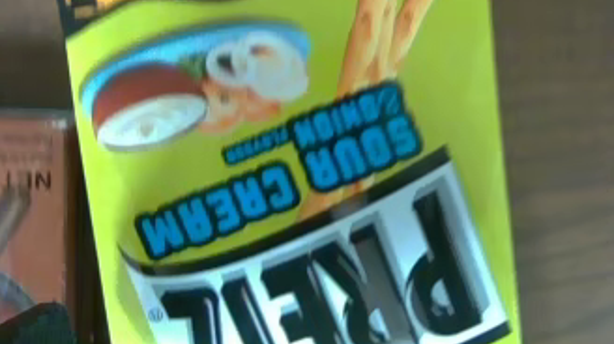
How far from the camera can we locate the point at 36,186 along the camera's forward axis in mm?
115

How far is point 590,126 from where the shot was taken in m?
0.140

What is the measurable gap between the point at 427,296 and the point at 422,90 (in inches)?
1.54

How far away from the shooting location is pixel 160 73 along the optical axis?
0.109 metres

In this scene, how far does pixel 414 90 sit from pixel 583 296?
0.075 m

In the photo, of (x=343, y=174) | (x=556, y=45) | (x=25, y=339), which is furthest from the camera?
(x=556, y=45)

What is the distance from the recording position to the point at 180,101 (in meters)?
0.109

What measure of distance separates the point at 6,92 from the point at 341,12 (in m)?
0.078

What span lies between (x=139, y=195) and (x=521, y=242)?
0.289 feet

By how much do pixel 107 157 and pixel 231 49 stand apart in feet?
0.096

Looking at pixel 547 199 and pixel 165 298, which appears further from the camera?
pixel 547 199

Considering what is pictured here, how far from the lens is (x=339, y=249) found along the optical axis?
0.114 meters

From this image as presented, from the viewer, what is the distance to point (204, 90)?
109mm

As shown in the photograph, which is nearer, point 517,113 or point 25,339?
point 25,339

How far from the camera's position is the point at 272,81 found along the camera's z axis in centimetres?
10.9

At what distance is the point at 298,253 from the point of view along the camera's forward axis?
11.4cm

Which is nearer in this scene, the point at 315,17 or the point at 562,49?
the point at 315,17

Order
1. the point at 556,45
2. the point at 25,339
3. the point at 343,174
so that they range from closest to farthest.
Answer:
the point at 25,339 < the point at 343,174 < the point at 556,45

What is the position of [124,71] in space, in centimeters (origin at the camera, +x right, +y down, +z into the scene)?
(-3.2, -1.8, 10.9)

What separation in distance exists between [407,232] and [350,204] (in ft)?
0.039

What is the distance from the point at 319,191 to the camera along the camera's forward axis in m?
0.112

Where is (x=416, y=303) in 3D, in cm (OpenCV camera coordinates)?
(2.1, 2.5, 11.6)

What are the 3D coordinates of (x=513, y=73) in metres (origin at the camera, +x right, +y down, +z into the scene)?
(0.049, -0.023, 0.138)
